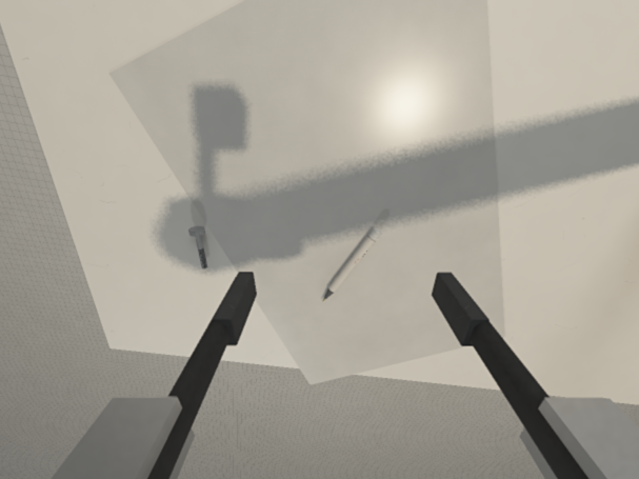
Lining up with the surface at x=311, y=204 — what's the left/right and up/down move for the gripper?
left 2.4 cm and up 0.3 cm
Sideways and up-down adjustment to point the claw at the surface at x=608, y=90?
right 21.6 cm and up 9.7 cm
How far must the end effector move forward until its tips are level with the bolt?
11.3 cm
